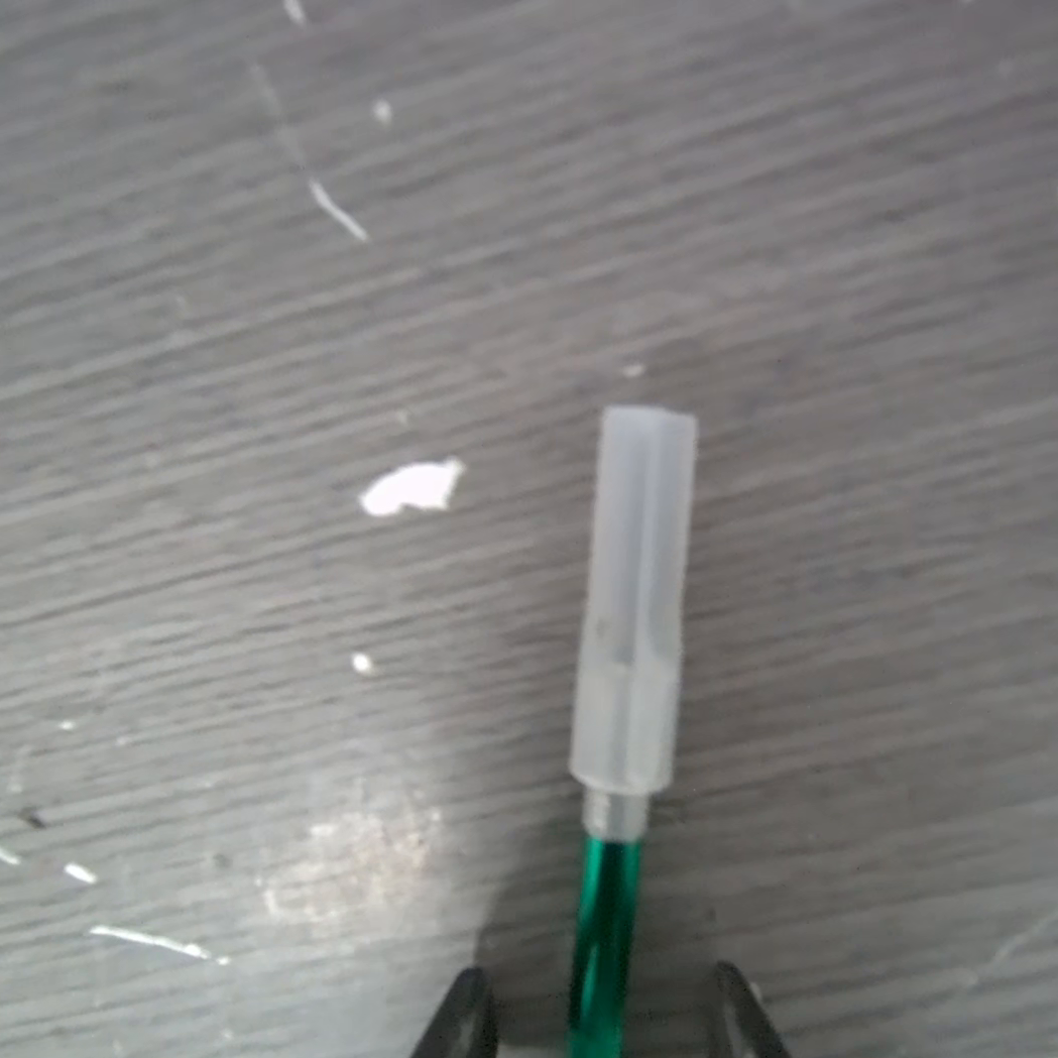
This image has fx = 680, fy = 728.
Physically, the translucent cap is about 1.9 inches in length.
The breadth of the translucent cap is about 0.5 inches.
